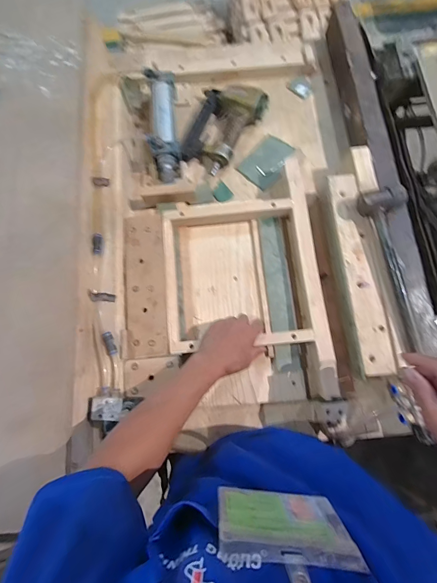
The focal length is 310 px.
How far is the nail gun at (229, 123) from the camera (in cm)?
73.8
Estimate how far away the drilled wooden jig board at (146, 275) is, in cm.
60.9
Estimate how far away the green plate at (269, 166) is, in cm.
73.8
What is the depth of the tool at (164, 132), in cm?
71.5
